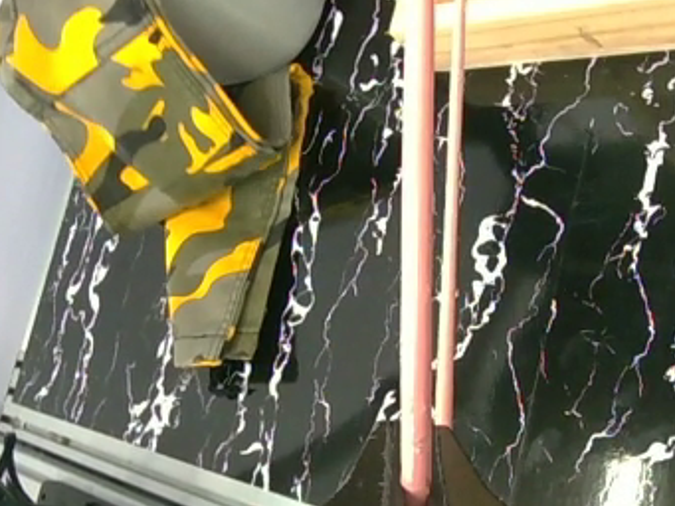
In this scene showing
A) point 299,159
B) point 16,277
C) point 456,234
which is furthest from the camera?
point 16,277

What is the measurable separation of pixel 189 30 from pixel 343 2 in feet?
0.420

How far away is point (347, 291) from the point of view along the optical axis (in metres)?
0.544

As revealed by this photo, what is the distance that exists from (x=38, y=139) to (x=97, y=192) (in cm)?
31.6

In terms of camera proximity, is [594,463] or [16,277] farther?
[16,277]

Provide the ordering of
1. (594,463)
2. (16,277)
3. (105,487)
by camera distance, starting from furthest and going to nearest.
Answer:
(16,277), (105,487), (594,463)

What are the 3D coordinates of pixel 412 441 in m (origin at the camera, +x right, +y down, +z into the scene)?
(0.012, 0.030, 0.122)

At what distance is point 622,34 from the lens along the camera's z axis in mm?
433

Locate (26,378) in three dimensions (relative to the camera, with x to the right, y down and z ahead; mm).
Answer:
(-312, 128, 809)

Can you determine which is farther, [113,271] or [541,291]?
[113,271]

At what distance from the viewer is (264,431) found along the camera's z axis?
1.827 feet

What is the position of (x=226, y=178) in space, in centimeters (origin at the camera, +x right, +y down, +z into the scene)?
(-8.4, -5.6, 62.2)

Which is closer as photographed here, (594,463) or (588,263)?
(594,463)

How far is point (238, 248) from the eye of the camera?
606mm

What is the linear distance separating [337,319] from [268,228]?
104mm

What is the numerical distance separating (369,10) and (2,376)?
23.24 inches

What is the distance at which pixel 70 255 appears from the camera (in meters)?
0.823

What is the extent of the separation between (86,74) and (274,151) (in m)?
0.142

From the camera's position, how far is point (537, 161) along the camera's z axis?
18.51 inches

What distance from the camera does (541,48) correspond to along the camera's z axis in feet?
1.566

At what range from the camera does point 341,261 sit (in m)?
0.558

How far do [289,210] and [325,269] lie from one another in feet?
0.218

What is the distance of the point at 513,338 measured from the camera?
1.452ft
